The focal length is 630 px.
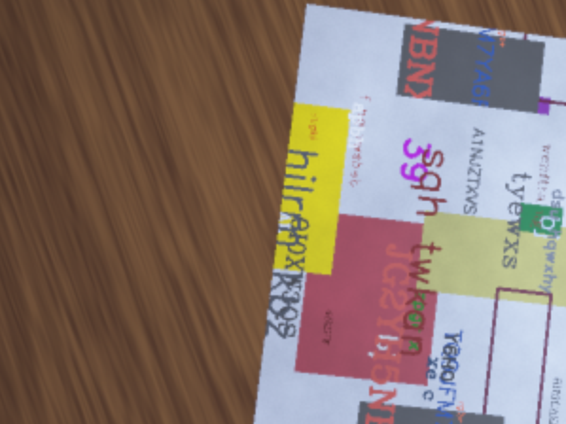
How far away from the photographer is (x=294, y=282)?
1.015ft

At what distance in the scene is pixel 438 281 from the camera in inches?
12.00

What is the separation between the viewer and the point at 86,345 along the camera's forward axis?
12.48 inches

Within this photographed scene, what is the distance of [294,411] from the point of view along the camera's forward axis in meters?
0.311

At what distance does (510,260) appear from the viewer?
0.991 ft

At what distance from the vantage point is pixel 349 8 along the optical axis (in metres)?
0.305

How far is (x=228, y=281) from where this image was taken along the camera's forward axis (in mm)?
312

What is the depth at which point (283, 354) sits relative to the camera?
31.1cm

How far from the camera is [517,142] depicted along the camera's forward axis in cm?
30.1
